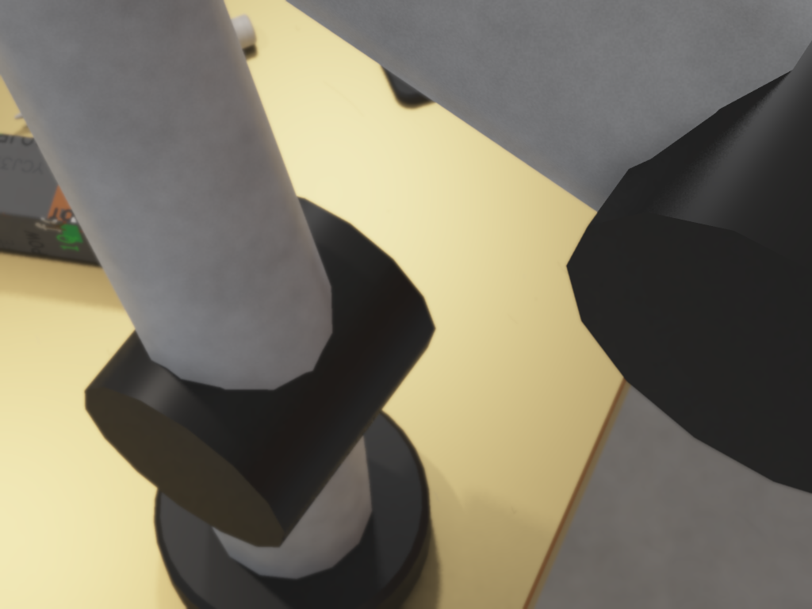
How far does point (563,536) lie from the point of view of this shot, in mm?
approx. 1010 mm

Please identify which of point (388,312) and point (806,601) is nearest the camera.
point (388,312)

Is point (50,201) nearer to the camera than point (501,59), or the other way round?
point (501,59)

Between point (806,601) and point (50,201), how far is it, in mm?
approx. 970 mm

How much distance separates the camera from point (315,73), in mm?
approx. 1137 mm

camera to point (649,415) distance pls
In mm, please.
approx. 1873 mm

